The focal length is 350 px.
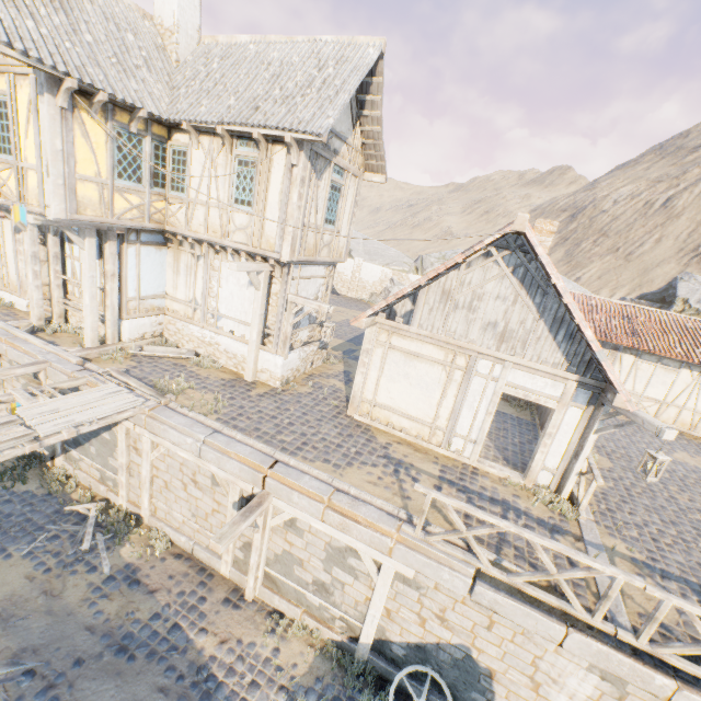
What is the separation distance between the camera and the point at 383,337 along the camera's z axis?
9.49m

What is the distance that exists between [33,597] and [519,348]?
11755 mm

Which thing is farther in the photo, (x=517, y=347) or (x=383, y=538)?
(x=517, y=347)

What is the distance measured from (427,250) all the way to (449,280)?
7501 cm

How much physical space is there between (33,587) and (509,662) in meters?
9.63

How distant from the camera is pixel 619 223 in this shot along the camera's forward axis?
52.2m

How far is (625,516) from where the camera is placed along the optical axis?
850 centimetres

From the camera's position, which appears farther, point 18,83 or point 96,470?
point 96,470

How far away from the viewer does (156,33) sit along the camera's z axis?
1073cm

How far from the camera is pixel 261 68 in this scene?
995cm

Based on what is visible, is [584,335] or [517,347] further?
[517,347]

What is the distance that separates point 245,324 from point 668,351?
16.3 meters

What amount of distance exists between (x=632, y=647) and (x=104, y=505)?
1176cm

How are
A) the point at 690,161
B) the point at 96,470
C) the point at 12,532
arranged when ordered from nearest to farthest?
the point at 12,532 → the point at 96,470 → the point at 690,161

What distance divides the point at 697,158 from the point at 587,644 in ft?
273

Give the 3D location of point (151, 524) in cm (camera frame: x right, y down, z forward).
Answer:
(-526, 460, 928)

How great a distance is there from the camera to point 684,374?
14.4 m

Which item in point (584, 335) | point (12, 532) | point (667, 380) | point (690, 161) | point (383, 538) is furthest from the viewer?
point (690, 161)

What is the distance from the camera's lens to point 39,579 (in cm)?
763

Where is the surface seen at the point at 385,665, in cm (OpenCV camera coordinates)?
(70, 639, 711)

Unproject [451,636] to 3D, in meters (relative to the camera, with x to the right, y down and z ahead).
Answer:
(1.86, 5.27, 6.45)

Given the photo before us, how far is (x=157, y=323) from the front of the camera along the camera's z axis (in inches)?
486

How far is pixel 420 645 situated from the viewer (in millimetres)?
6781
